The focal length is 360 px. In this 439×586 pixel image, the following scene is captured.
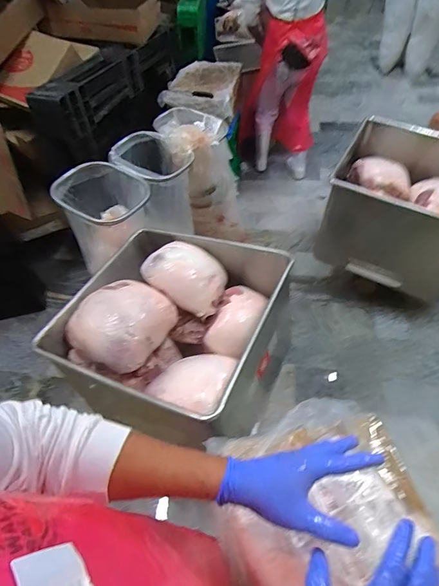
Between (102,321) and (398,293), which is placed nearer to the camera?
(102,321)

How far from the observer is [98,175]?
145.7 cm

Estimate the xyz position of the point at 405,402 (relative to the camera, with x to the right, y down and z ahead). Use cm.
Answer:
(81.2, 47.7, 159.5)

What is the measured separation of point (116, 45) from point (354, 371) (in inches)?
82.85

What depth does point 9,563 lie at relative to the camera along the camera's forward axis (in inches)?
7.97

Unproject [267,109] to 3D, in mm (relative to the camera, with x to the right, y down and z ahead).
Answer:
(321, -1227, 2443)

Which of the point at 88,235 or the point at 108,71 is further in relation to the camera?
the point at 108,71

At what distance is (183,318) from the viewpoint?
4.347 feet

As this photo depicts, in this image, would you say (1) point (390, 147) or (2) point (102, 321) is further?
(1) point (390, 147)

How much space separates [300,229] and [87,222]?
53.93 inches

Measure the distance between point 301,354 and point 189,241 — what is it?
32.56 inches

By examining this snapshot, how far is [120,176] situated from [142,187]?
12.0 centimetres

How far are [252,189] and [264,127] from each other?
450mm

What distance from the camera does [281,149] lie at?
104.81 inches

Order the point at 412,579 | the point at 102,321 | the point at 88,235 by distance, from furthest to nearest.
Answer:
the point at 88,235, the point at 102,321, the point at 412,579

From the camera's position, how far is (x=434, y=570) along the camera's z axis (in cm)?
39.2

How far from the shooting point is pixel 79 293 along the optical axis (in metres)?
1.200

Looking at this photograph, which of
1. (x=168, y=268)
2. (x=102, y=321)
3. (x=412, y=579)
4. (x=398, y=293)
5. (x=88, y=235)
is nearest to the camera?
(x=412, y=579)

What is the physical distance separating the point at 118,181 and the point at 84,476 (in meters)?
1.293

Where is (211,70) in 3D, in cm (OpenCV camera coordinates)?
(-4.9, -135.7, 222.5)

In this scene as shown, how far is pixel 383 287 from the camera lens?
184.7 centimetres

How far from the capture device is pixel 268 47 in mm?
2071

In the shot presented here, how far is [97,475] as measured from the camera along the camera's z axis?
394mm
